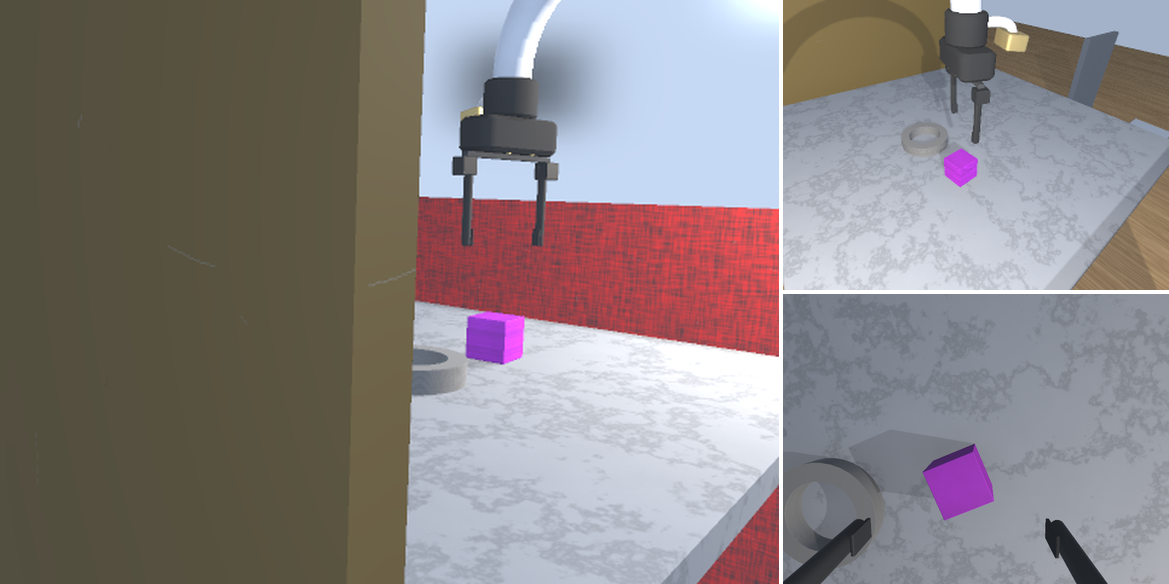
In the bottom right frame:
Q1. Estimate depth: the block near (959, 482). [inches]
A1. 8.7 inches

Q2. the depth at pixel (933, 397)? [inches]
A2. 10.3 inches

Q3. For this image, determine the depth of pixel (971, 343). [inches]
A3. 10.0 inches

